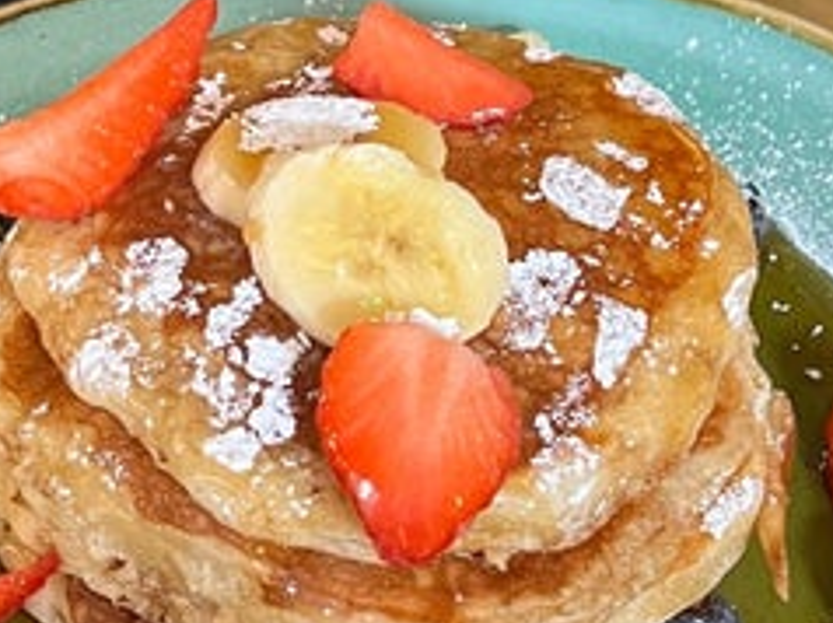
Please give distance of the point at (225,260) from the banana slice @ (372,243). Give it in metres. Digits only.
0.031
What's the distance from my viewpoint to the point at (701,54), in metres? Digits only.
0.548
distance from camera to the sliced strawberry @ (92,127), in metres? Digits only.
0.483
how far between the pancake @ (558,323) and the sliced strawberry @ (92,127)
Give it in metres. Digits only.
0.079
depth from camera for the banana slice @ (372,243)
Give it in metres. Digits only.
0.447
